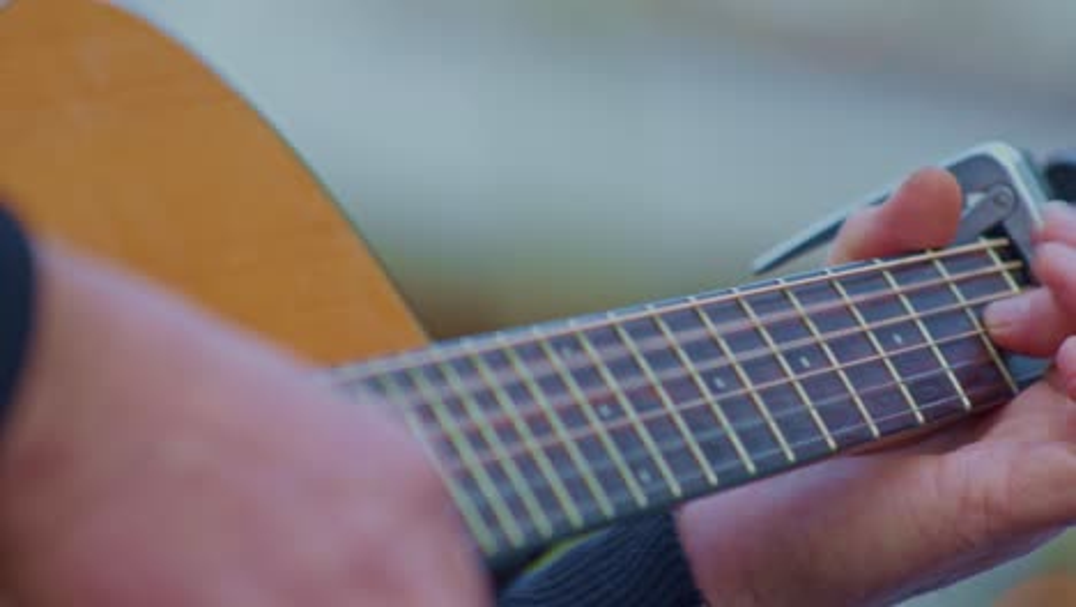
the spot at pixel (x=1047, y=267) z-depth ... 151.9 centimeters.
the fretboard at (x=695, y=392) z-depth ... 132.1 centimeters.
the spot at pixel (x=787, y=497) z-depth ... 157.8 centimeters.
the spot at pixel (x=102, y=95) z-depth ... 137.4 centimeters.
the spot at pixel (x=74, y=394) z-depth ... 96.2 centimeters.
